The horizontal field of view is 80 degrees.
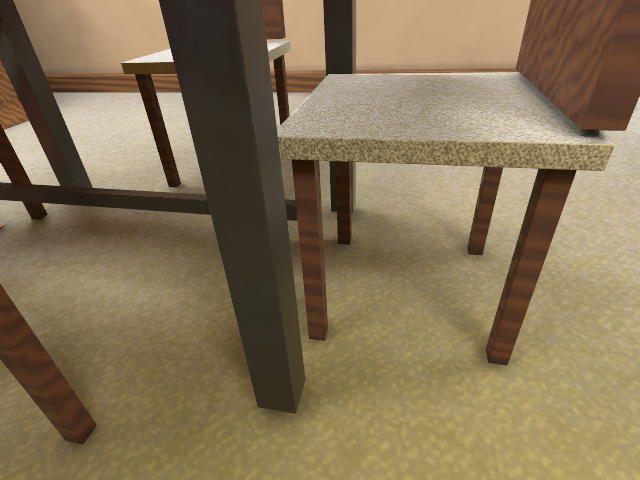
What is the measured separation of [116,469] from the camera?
60.7cm

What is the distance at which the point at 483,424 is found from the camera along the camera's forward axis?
0.639m

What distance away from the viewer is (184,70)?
13.94 inches

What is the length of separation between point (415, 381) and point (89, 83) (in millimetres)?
3365

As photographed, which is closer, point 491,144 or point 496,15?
point 491,144

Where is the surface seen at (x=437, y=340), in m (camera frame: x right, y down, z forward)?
(0.245, 0.210, 0.791)

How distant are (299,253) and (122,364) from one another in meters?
0.504

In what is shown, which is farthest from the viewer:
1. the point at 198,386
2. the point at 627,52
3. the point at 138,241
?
the point at 138,241

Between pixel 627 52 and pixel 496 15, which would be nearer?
pixel 627 52

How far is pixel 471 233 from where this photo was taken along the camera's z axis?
100.9cm

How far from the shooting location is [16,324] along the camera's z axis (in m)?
0.512

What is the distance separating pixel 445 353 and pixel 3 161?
55.38 inches

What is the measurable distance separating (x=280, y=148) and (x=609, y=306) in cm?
81.3

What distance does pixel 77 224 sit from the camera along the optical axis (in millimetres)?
1271

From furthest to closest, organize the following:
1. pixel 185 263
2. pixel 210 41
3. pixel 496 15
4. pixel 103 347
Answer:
1. pixel 496 15
2. pixel 185 263
3. pixel 103 347
4. pixel 210 41

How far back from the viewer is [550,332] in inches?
31.24

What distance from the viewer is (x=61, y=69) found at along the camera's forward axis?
3103 mm

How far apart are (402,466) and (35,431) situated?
635 millimetres

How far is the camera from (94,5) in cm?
276.2

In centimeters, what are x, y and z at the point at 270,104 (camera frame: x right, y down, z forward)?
(-5.4, -14.8, 41.3)

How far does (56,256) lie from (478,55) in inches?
100.10

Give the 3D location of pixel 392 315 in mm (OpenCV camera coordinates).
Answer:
(164, 171, 856)

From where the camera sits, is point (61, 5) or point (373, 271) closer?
point (373, 271)
